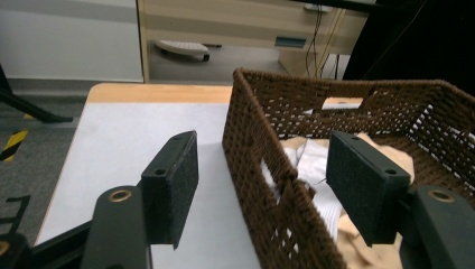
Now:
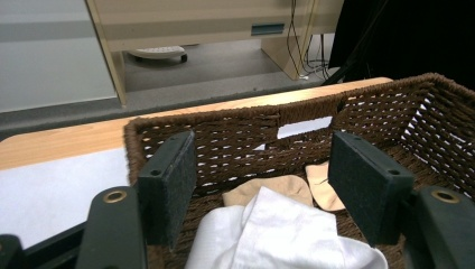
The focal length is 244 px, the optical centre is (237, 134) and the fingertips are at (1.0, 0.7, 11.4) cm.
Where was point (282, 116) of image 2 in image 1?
[331, 89]
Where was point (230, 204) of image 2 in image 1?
[286, 146]
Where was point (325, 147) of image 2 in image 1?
[353, 122]
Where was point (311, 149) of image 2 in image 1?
[343, 122]
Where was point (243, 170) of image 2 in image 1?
[293, 128]
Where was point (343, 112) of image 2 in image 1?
[371, 97]
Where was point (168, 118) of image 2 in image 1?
[259, 72]
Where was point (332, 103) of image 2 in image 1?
[365, 87]
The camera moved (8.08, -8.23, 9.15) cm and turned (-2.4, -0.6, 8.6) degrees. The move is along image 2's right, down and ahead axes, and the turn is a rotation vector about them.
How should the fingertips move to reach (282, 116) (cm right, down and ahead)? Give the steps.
Match in image 1: (331, 89)
Lens distortion: small
Without the rotation = (331, 89) rotated by (2.4, 0.6, -8.6) degrees = (326, 64)
Disparity in y = 64 - 116 = -52 px
Pixels from centre = 64 - 134 = -70 px
Depth = (focal length * move down - pixels from centre * move ahead) / disparity = (244 * (-8.23) - (-70) * 9.15) / (-52) = (-2008.12 - (-640.5)) / (-52) = -1367.62 / (-52) = 26.3 cm
Right of the camera = (x - centre x) * depth / focal length = (282 - 237) * 26.3 / 244 = 4.9 cm
Down from the camera = (y - centre y) * depth / focal length = (116 - 134) * 26.3 / 244 = -1.9 cm
Offset = (right, down, depth) - fingertips = (4.9, -1.9, 26.3) - (1.0, 0.7, 11.4) = (3.9, -2.6, 14.9) cm
Would the fingertips close on that exact spot? no
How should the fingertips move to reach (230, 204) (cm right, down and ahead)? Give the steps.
Match in image 1: (286, 146)
Lens distortion: small
Without the rotation = (286, 146) rotated by (2.4, 0.6, -8.6) degrees = (289, 128)
Disparity in y = 128 - 204 = -76 px
Pixels from centre = 128 - 134 = -6 px
Depth = (focal length * move down - pixels from centre * move ahead) / disparity = (244 * (-8.23) - (-6) * 9.15) / (-76) = (-2008.12 - (-54.9)) / (-76) = -1953.22 / (-76) = 25.7 cm
Right of the camera = (x - centre x) * depth / focal length = (230 - 237) * 25.7 / 244 = -0.7 cm
Down from the camera = (y - centre y) * depth / focal length = (204 - 134) * 25.7 / 244 = 7.4 cm
Offset = (right, down, depth) - fingertips = (-0.7, 7.4, 25.7) - (1.0, 0.7, 11.4) = (-1.7, 6.7, 14.3) cm
Would the fingertips close on that exact spot? no
